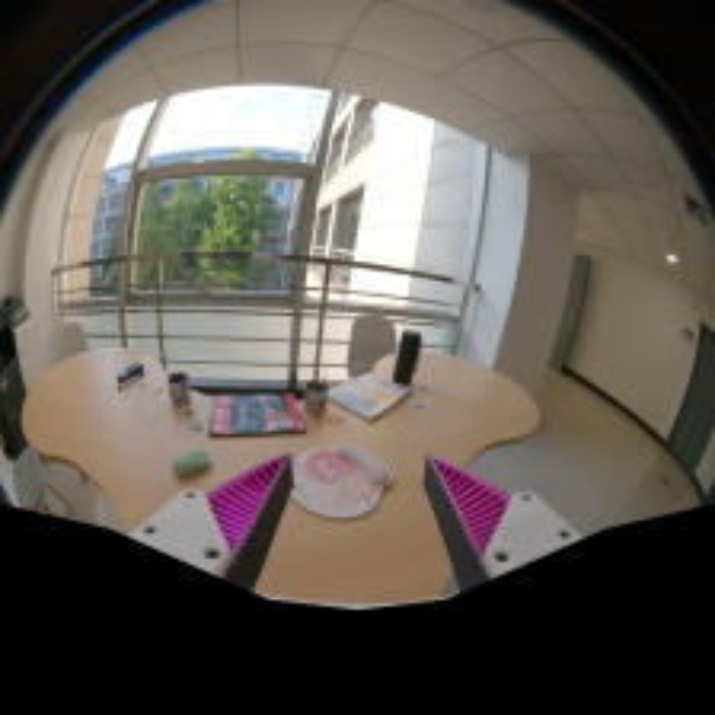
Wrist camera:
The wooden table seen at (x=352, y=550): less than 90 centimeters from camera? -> Yep.
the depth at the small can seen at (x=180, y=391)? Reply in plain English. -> I'd estimate 71.0 centimeters.
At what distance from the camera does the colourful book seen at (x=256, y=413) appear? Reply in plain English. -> 78.1 centimeters from the camera.
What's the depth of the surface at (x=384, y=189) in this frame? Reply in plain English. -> The depth is 277.8 centimeters.
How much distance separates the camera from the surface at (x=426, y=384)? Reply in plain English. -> Looks like 115.1 centimeters.
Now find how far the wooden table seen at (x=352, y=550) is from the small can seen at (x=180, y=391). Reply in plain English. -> About 64.7 centimeters apart.
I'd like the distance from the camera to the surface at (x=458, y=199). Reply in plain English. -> Its depth is about 253.1 centimeters.
